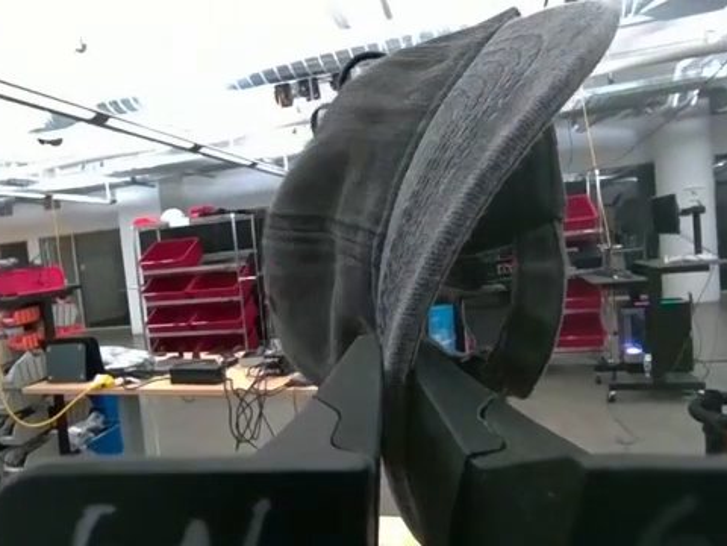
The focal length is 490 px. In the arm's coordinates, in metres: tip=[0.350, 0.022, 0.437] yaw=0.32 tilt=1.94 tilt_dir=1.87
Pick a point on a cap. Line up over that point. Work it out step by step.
Cap: at (391, 357)
Spot straight below the gripper: (391, 362)
Error right in the image ≈ -0.001 m
Error up in the image ≈ -0.019 m
Image right, in the arm's axes = (cos(yaw), sin(yaw)) = (cos(0.32), sin(0.32)) = (0.949, 0.315)
Image up, in the arm's axes = (-sin(yaw), cos(yaw)) = (-0.315, 0.949)
Move = error right · image right + error up · image up = -0.001 · (0.949, 0.315) + (-0.019) · (-0.315, 0.949) = (0.005, -0.018) m
Target = tip + move = (0.350, 0.022) + (0.005, -0.018) = (0.355, 0.004) m
Distance to move = √(0.005² + (-0.018)²) = 0.019 m
Already lined up (within 0.02 m)? 0.019 < 0.02, so yes
